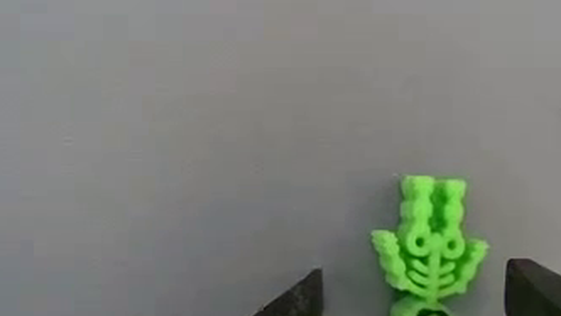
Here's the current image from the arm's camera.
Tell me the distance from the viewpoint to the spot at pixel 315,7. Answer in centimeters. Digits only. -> 11.6
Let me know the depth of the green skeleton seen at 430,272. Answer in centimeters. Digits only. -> 10.0
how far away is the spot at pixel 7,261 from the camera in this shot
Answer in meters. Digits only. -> 0.107
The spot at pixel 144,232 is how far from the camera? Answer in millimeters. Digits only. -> 110
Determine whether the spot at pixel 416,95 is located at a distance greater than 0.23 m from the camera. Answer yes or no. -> no
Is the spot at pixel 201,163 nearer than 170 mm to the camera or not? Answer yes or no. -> yes
